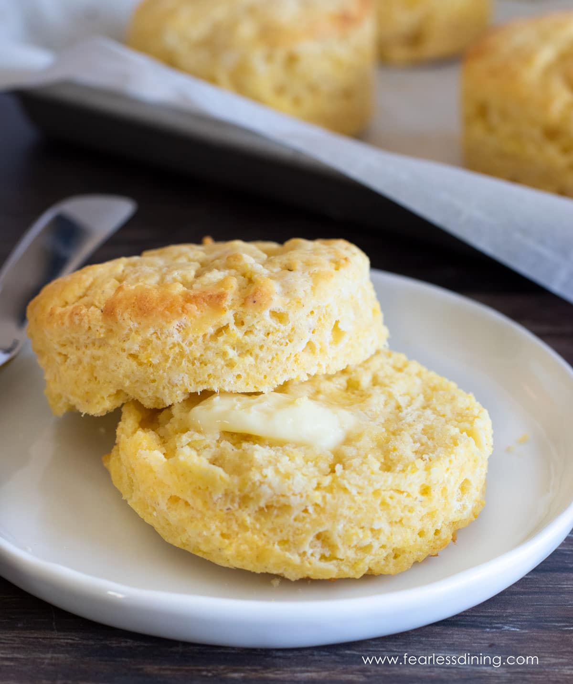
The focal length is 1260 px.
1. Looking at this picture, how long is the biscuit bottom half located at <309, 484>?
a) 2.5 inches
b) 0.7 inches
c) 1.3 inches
a)
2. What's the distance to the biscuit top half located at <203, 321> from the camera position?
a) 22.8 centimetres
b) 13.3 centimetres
a)
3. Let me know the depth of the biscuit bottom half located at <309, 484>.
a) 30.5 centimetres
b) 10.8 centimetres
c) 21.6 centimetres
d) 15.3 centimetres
c)
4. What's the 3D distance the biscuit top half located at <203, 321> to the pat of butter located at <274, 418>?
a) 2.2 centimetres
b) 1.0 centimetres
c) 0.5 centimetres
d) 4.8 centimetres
a)
